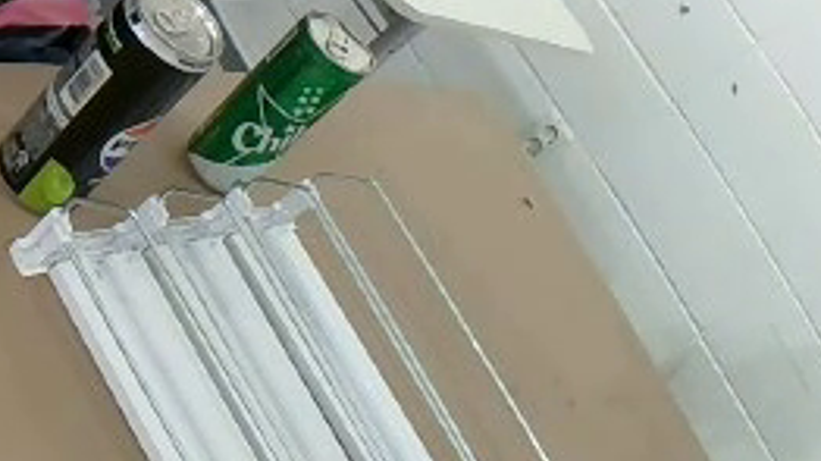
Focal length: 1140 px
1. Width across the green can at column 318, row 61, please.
about 4.8 centimetres
